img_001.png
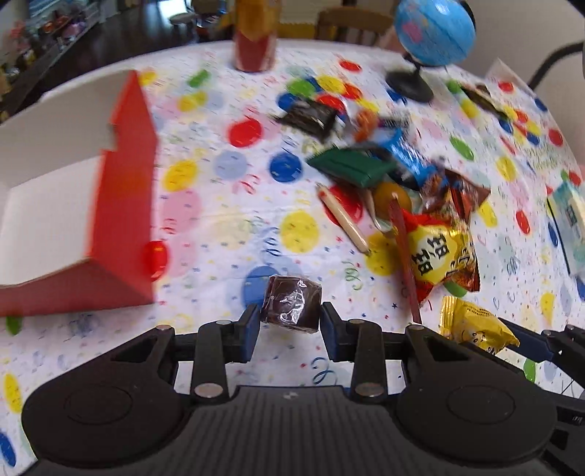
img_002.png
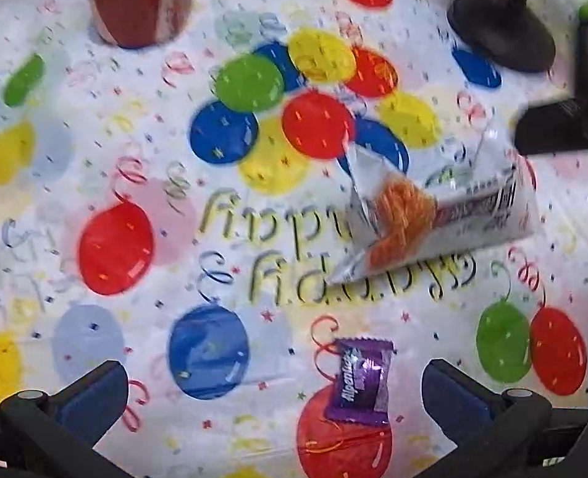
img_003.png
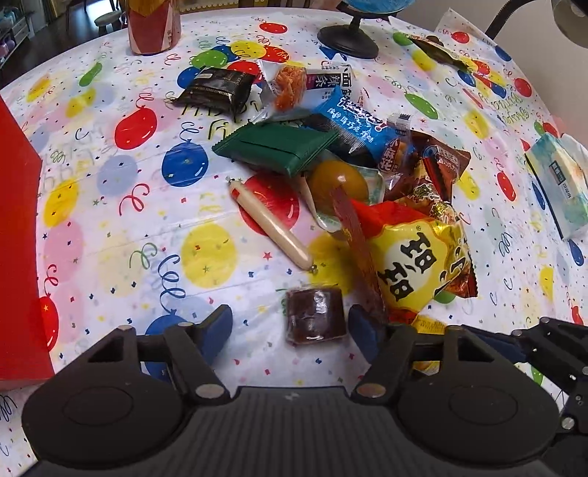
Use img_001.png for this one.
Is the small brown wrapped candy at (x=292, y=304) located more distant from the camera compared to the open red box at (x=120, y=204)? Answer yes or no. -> No
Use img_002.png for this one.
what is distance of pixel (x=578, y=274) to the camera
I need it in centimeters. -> 23.8 cm
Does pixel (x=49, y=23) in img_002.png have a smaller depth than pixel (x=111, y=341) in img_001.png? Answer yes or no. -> No
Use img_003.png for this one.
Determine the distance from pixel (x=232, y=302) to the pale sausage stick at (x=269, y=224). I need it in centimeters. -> 5.7 cm
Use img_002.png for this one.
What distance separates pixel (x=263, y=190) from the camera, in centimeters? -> 24.8 cm
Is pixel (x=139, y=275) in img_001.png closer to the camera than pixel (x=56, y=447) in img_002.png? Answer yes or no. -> No
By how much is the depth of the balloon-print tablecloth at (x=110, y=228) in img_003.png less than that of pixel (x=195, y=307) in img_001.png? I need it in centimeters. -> 5.2 cm
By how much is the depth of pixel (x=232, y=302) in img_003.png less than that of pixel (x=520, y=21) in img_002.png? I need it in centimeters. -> 14.8 cm
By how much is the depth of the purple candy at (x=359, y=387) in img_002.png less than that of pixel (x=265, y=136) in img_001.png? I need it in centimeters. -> 11.0 cm
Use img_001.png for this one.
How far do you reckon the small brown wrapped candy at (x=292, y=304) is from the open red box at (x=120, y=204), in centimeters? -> 14.3 cm
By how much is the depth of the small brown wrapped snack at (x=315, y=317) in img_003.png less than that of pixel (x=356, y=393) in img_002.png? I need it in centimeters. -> 4.6 cm
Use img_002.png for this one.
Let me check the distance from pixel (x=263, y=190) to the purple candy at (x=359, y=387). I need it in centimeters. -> 11.4 cm
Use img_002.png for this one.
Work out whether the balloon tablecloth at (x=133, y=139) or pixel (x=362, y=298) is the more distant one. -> The balloon tablecloth at (x=133, y=139)
